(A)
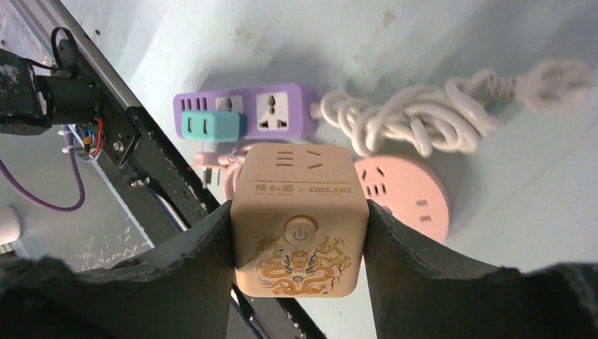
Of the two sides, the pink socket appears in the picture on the right.
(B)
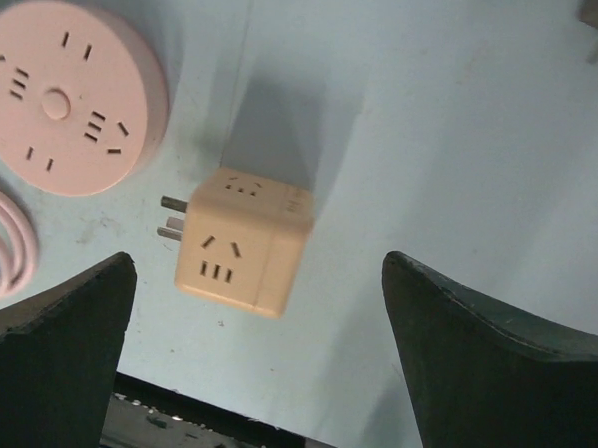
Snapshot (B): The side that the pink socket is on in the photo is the left.
